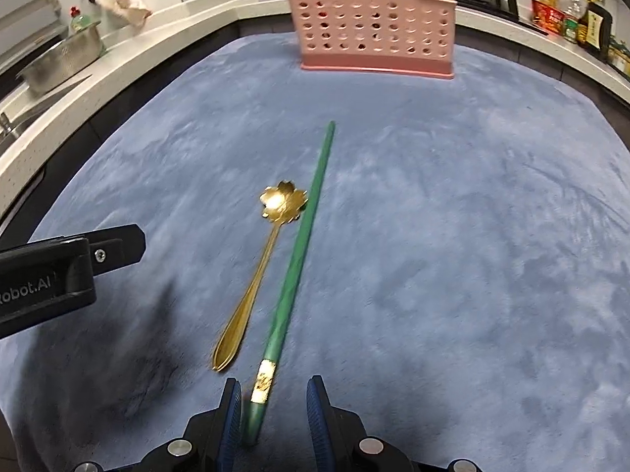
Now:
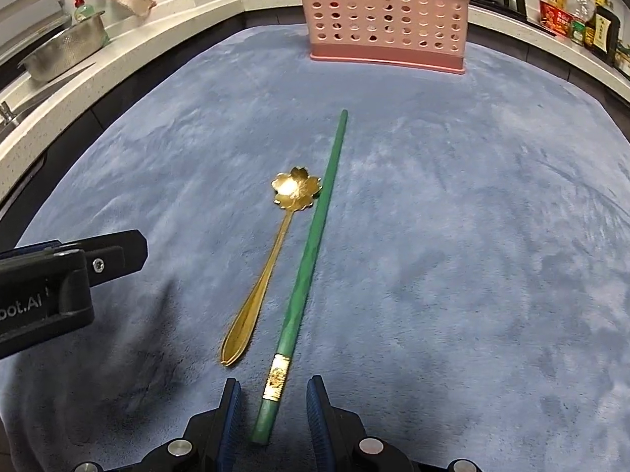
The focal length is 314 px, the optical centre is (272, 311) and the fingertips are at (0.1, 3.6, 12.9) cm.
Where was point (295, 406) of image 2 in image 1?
[281, 408]
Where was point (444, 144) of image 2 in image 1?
[429, 152]
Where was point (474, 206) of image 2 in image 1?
[457, 213]
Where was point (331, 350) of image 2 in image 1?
[315, 355]
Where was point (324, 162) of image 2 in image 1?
[310, 175]
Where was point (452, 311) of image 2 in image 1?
[431, 317]
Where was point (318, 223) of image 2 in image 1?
[303, 235]
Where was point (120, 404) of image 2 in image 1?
[120, 408]
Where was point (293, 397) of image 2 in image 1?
[279, 400]
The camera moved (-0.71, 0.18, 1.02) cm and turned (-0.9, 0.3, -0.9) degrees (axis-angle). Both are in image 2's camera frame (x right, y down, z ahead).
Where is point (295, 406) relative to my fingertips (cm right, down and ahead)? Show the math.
In image 1: (281, 408)
Lens distortion: small
With the camera's turn undone = (281, 408) rotated by (0.9, -0.3, 0.9) degrees = (278, 403)
Shift in x = 278 − 295 = -17 px
Pixels from centre = 278 − 272 = 6 px
Depth = (focal length × move right − pixels from centre × move ahead) ÷ shift = (314 × (-0.71) − 6 × 1.02) ÷ (-17) = (-222.94 − 6.12) ÷ (-17) = -229.06 ÷ (-17) = 13.5 cm
Right of the camera = (x − centre x) × depth ÷ focal length = (295 − 272) × 13.5 ÷ 314 = 1.0 cm
Down from the camera = (y − centre y) × depth ÷ focal length = (406 − 311) × 13.5 ÷ 314 = 4.1 cm
From the fingertips = (right, down, depth) − fingertips = (1.0, 4.1, 13.5) − (0.1, 3.6, 12.9) = (0.9, 0.5, 0.6) cm
Between the fingers? yes
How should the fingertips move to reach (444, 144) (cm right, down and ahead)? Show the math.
In image 1: (429, 152)
Lens distortion: too large to triangulate
Estimated depth ≈ 18.0 cm
Right of the camera ≈ 12.5 cm
Down from the camera ≈ -12.2 cm
From the fingertips = (right, down, depth) − fingertips = (12.5, -12.2, 18.0) − (0.1, 3.6, 12.9) = (12.4, -15.8, 5.1) cm
Between the fingers? no
